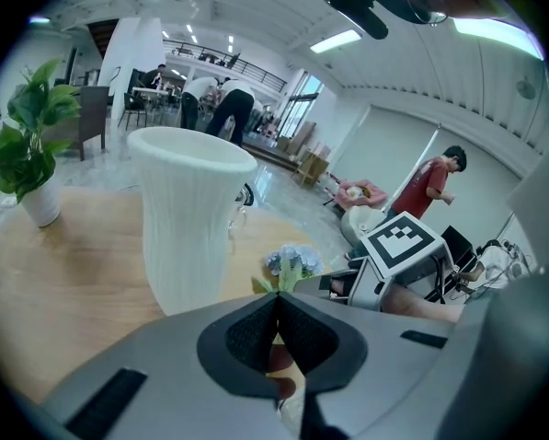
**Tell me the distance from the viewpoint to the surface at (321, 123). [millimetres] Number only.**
3429

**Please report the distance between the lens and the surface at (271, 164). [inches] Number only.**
126.6

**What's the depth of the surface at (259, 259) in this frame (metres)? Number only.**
0.341

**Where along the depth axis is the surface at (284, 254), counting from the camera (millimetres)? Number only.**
292

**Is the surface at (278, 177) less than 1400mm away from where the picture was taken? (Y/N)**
N.

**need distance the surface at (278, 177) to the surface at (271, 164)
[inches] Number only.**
32.3

